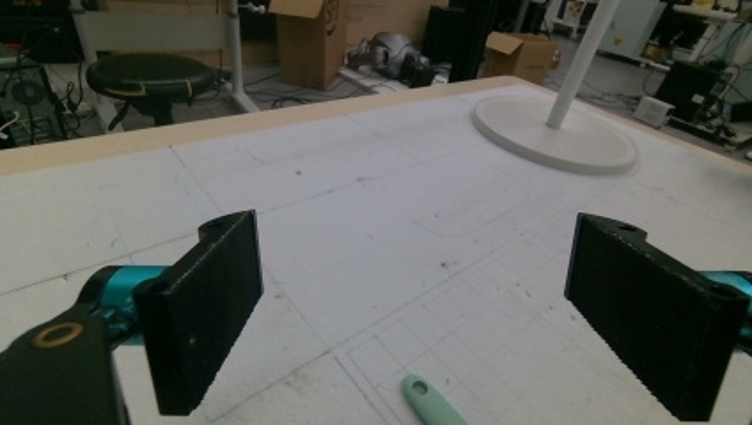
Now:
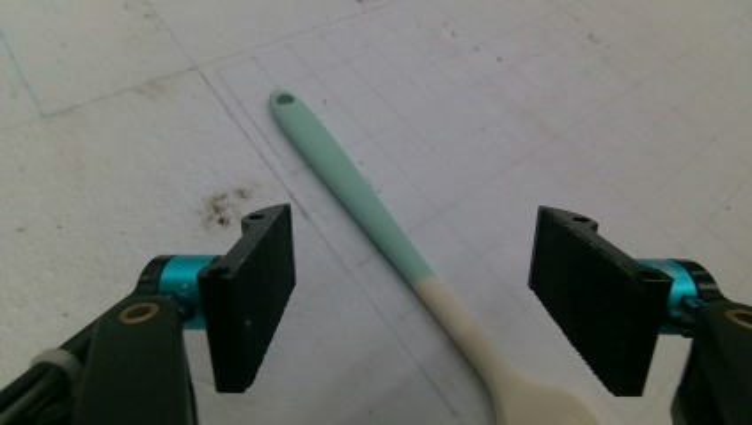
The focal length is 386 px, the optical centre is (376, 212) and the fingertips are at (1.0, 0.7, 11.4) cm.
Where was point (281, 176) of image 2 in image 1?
out of view
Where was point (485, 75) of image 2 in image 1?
[568, 337]
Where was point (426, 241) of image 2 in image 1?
out of view
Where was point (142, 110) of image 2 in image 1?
[293, 406]
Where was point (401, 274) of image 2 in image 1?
out of view
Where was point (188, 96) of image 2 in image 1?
[330, 385]
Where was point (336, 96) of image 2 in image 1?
[455, 374]
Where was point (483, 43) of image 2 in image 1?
[554, 301]
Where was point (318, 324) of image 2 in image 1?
out of view
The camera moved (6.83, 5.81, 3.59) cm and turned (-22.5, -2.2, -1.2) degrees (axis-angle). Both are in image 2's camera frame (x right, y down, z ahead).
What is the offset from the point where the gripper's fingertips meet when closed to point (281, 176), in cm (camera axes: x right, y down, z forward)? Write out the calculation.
Match in image 1: out of view, so can't triangulate
Estimated depth ≈ 15.7 cm
Right of the camera = (x - centre x) * depth / focal length = (281 - 376) * 15.7 / 386 = -3.9 cm
Down from the camera = (y - centre y) * depth / focal length = (176 - 212) * 15.7 / 386 = -1.5 cm
Offset = (right, down, depth) - fingertips = (-3.9, -1.5, 15.7) - (1.0, 0.7, 11.4) = (-4.9, -2.2, 4.3) cm
If I closed now, would that point be between the fingertips? no
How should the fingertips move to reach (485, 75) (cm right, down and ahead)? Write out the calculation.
Match in image 1: (568, 337)
Lens distortion: small
Corrected for the turn = (568, 337) rotated by (22.5, 2.2, 1.2) degrees = (576, 186)
Shift in y = 186 - 75 = 111 px
Pixels from centre = 186 - 212 = -26 px
Depth = (focal length * move down - pixels from centre * move ahead) / shift = (386 * 5.81 - (-26) * 3.59) / 111 = (2242.66 - (-93.34)) / 111 = 2336 / 111 = 21.0 cm
Right of the camera = (x - centre x) * depth / focal length = (485 - 376) * 21.0 / 386 = 5.9 cm
Down from the camera = (y - centre y) * depth / focal length = (75 - 212) * 21.0 / 386 = -7.5 cm
Offset = (right, down, depth) - fingertips = (5.9, -7.5, 21.0) - (1.0, 0.7, 11.4) = (4.9, -8.2, 9.6) cm
If I closed now, would that point be between the fingertips? no
